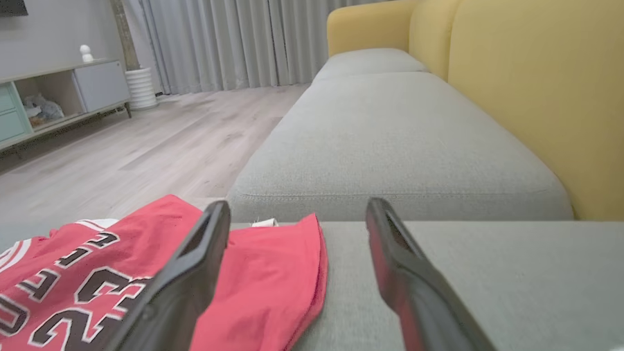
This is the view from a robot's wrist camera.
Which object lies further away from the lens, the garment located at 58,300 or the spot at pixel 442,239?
spot at pixel 442,239
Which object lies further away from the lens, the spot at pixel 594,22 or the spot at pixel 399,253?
spot at pixel 594,22
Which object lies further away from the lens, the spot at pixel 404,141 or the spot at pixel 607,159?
spot at pixel 404,141
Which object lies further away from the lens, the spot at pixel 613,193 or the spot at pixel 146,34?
spot at pixel 146,34
